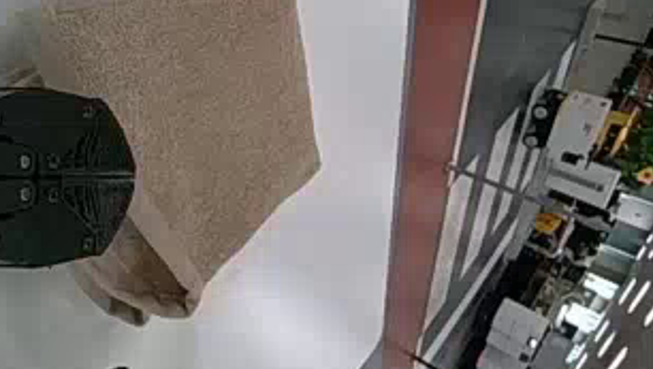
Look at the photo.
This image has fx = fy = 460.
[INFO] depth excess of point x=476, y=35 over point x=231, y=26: 283 centimeters
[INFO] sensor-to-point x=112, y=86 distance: 21 centimeters
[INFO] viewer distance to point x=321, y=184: 50 centimeters
